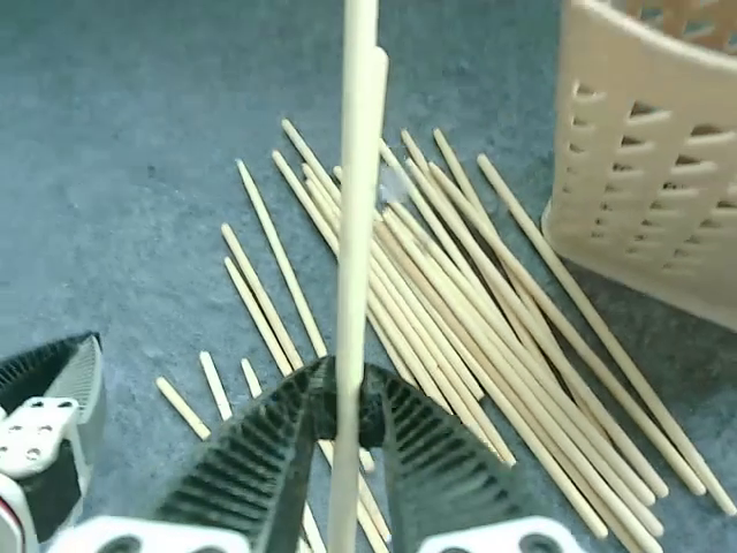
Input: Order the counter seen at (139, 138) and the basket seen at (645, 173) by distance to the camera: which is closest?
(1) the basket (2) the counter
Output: 1
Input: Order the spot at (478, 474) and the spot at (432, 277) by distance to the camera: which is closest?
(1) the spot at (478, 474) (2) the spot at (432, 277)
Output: 1
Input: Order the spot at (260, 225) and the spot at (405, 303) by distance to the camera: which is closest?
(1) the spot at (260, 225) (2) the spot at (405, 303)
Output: 2
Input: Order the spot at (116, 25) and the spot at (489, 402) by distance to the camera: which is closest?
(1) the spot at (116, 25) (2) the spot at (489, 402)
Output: 2
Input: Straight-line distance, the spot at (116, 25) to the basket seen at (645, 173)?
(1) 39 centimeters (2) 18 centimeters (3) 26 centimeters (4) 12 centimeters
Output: 1
